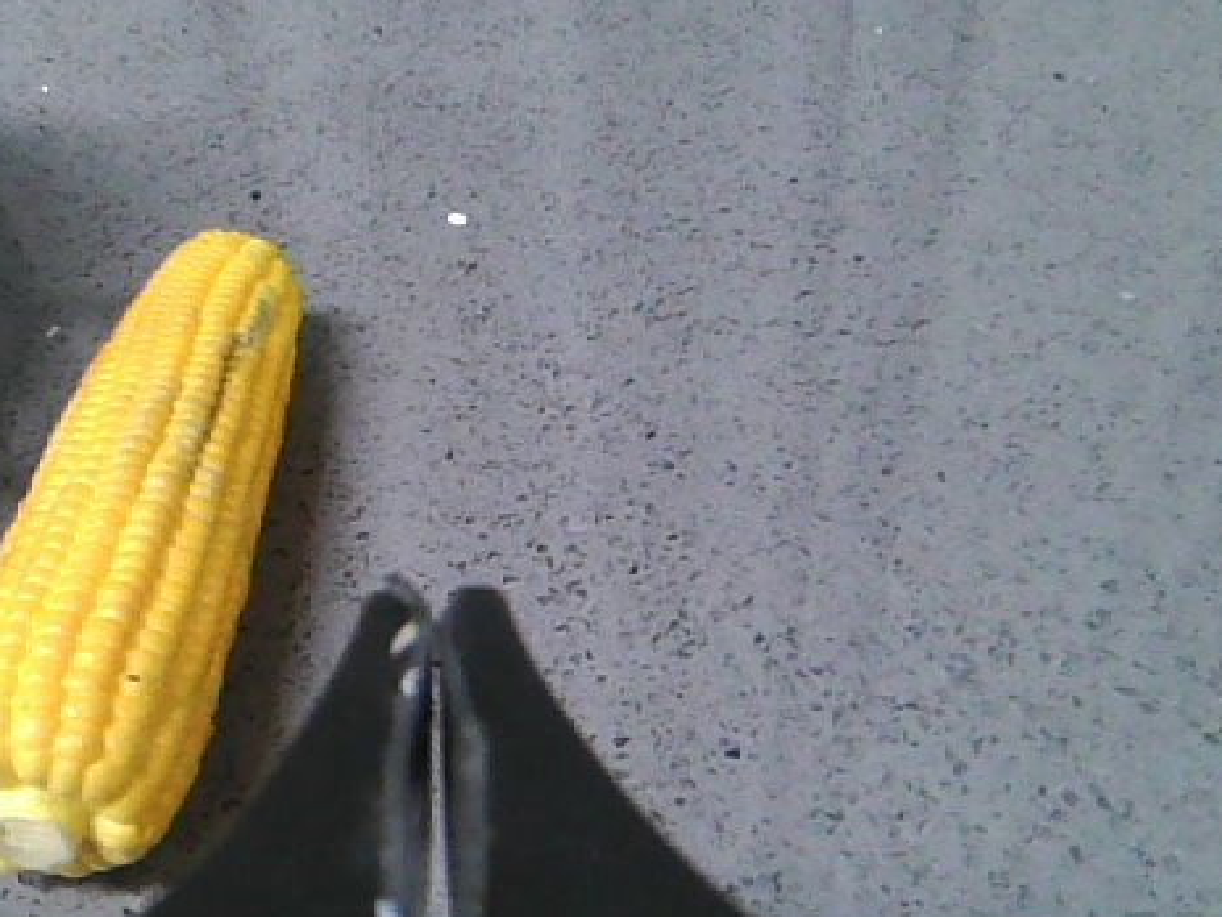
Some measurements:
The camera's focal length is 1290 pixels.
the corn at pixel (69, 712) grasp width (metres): 0.05
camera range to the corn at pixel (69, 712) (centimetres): 21
